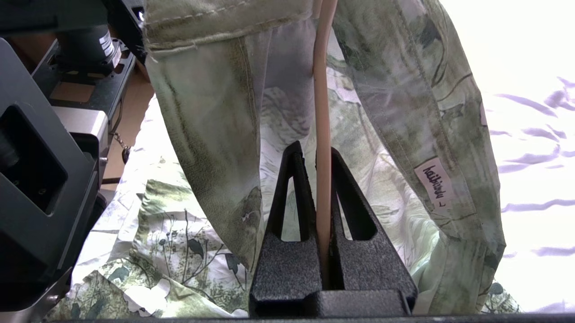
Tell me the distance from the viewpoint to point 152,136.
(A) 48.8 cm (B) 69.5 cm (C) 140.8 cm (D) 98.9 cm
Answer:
A
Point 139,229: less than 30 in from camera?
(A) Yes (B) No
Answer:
A
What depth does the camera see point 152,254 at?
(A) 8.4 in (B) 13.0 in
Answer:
B
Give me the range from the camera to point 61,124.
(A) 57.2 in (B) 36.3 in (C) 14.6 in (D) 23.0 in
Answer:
C
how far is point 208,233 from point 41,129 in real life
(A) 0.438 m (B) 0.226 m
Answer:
B
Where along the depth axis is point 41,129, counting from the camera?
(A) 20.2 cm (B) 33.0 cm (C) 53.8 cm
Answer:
B
